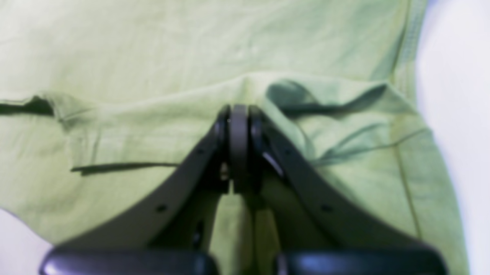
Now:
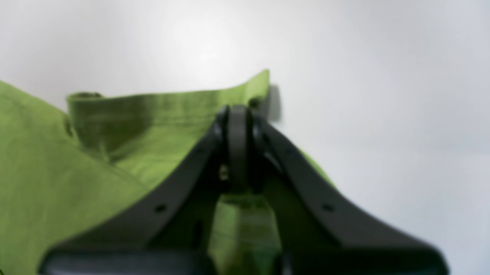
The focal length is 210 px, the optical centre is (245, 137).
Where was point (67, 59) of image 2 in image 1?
[2, 83]
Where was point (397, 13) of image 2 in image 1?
out of view
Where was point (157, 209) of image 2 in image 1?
on the gripper
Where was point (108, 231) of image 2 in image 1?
on the gripper
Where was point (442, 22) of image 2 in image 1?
out of view
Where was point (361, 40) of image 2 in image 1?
out of view
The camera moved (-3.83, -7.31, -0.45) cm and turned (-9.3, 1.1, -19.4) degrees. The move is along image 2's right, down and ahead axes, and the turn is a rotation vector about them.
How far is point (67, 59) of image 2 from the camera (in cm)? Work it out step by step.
Same point in image 1: (2, 83)
Lens distortion: too large to triangulate
Estimated depth ≈ 14.9 cm
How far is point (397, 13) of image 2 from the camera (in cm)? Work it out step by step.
Same point in image 1: out of view, so can't triangulate
Estimated depth ≈ 11.6 cm
